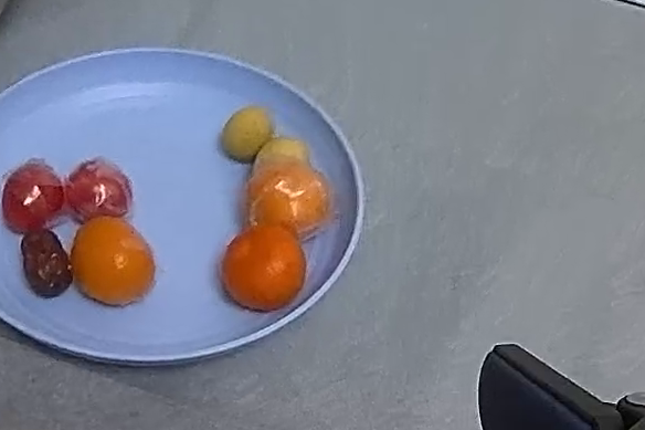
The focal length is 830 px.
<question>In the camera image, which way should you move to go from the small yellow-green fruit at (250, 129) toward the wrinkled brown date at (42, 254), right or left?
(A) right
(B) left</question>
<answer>B</answer>
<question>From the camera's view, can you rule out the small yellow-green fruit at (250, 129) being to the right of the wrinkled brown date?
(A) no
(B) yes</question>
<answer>A</answer>
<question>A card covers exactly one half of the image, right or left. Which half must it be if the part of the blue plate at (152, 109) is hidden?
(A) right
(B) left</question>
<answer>B</answer>
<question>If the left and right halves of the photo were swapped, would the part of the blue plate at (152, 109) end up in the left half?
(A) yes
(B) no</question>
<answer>B</answer>
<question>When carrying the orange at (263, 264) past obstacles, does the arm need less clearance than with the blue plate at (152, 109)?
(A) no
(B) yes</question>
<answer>B</answer>
